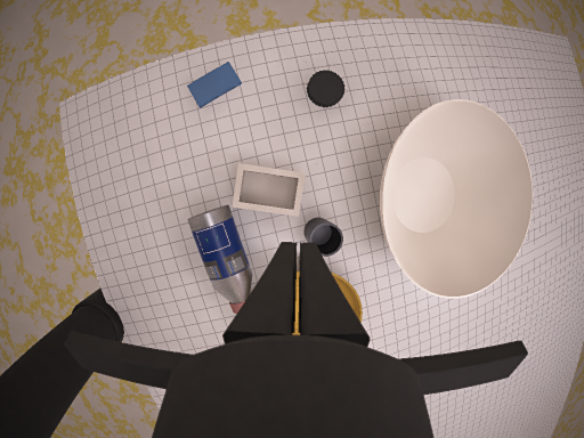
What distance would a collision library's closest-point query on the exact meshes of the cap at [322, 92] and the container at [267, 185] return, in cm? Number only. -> 9.2
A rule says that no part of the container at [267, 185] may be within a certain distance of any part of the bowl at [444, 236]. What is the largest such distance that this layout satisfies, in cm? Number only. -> 8.7
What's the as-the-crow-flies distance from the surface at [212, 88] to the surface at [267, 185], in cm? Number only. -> 14.4
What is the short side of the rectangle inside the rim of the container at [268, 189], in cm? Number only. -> 3.7
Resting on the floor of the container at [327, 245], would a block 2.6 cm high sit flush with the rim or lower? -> yes
